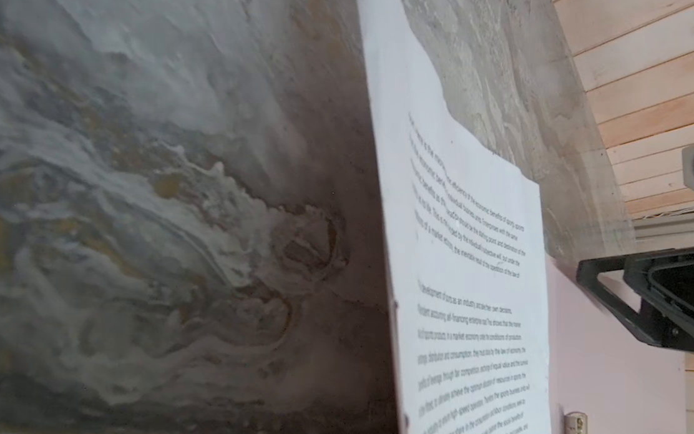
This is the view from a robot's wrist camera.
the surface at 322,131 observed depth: 5.2 in
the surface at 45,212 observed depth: 3.1 in
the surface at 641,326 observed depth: 10.4 in
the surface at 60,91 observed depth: 3.3 in
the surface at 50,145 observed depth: 3.2 in
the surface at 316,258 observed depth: 4.7 in
